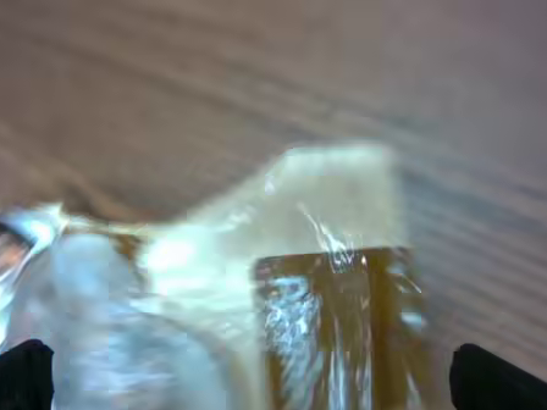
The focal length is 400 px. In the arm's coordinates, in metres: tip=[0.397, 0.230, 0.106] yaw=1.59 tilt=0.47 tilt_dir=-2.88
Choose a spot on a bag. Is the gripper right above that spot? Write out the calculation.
Bag: pixel (242, 306)
Where the gripper would land: (288, 290)
Error right in the picture ≈ -0.024 m
Error up in the picture ≈ -0.010 m
Picture right, in the arm's axes = (cos(yaw), sin(yaw)) = (cos(1.59), sin(1.59)) = (-0.019, 1.000)
Picture up, in the arm's axes = (-sin(yaw), cos(yaw)) = (-1.000, -0.019)
Move = error right × picture right + error up × picture up = -0.024 × (-0.019, 1.000) + (-0.010) × (-1.000, -0.019) = (0.010, -0.024) m
Goal = tip + move = (0.397, 0.230) + (0.010, -0.024) = (0.407, 0.206) m
Length of the move = √(0.010² + (-0.024)²) = 0.026 m
Lined up (within 0.02 m)? 0.026 ≥ 0.02, so no
